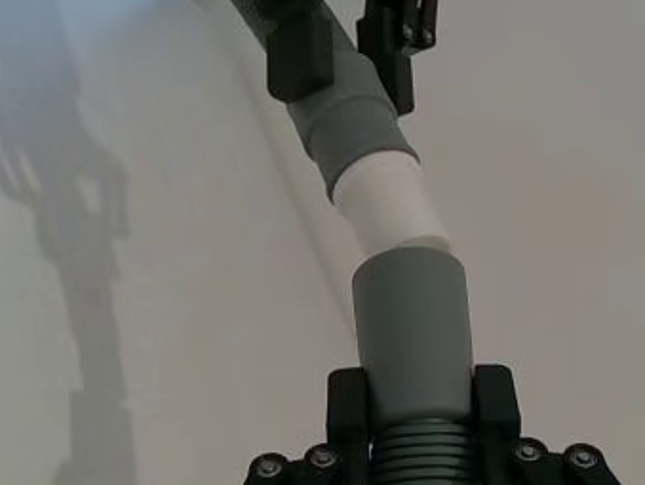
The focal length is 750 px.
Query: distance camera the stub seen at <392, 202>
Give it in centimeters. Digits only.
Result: 19.1
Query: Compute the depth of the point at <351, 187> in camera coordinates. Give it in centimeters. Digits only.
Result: 19.7
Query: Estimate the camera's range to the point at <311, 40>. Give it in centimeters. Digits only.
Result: 19.9
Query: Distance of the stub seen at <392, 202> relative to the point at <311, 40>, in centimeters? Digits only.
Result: 4.7
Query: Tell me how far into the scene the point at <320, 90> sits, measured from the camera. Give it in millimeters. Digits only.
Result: 205
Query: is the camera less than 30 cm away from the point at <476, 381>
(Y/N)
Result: Y
